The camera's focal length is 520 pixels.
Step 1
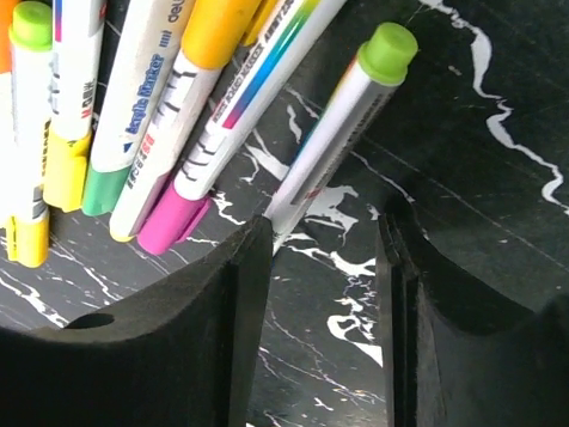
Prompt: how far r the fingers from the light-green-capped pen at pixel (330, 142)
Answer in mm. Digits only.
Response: 38

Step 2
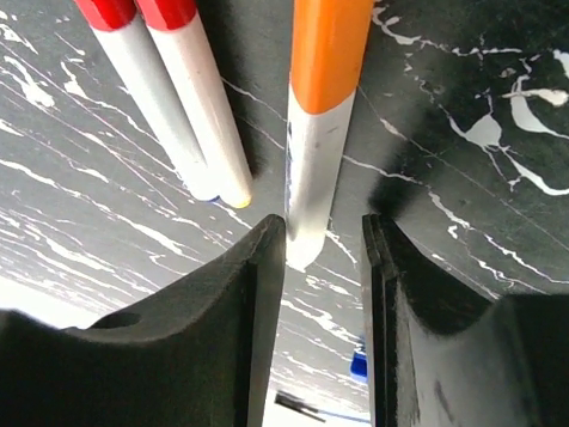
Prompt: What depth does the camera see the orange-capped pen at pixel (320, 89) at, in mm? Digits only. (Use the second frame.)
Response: 88

